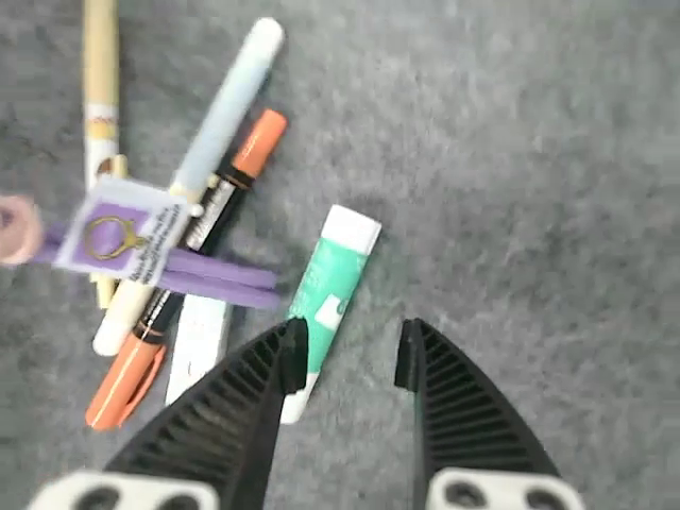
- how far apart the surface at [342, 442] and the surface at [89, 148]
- The distance is about 15.5 centimetres.
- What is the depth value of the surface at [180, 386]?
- I'd say 18.5 centimetres.
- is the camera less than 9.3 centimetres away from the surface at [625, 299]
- No
